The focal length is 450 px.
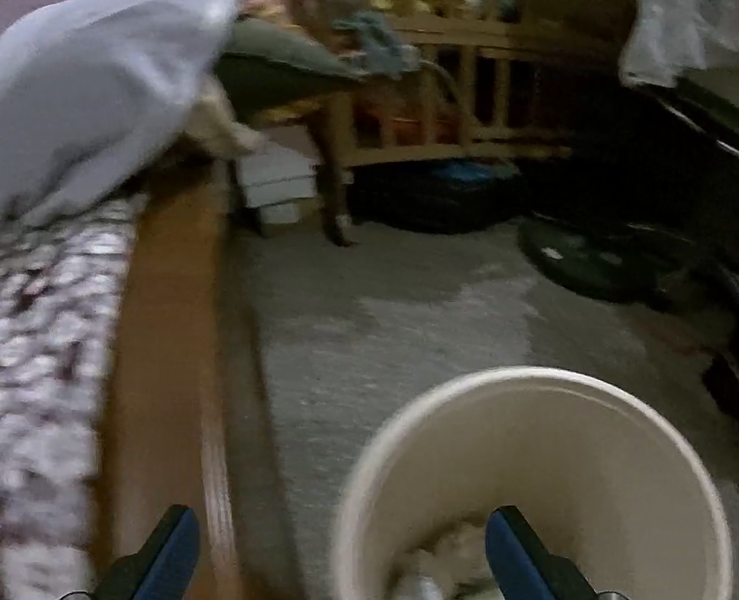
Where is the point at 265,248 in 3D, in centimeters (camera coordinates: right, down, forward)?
(-24.9, -13.0, 107.4)

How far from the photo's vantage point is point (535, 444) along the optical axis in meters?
0.337

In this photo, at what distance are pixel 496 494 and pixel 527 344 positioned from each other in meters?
0.481

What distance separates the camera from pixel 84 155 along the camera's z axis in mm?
318

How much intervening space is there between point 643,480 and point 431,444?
174 millimetres

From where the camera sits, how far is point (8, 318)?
0.259m

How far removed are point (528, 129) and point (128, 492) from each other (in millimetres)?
1078

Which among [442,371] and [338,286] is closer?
[442,371]

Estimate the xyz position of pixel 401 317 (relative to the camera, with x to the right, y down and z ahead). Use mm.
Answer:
(63, 33, 884)

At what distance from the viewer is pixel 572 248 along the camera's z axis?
996 millimetres

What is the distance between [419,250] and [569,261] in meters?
0.352

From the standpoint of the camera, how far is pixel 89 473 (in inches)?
5.99

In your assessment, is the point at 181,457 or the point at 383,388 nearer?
the point at 181,457

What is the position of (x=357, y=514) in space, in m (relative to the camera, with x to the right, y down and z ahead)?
(-0.006, 0.120, 0.232)

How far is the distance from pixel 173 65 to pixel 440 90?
714mm

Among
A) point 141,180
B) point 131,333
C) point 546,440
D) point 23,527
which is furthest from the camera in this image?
point 141,180

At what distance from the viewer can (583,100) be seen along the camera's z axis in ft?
3.093

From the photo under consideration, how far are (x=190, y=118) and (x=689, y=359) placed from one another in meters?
0.986

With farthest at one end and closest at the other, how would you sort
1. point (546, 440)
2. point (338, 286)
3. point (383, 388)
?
point (338, 286) > point (383, 388) > point (546, 440)

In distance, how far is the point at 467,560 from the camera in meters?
0.365

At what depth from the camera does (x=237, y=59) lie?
1.210ft

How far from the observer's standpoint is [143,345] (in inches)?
8.98
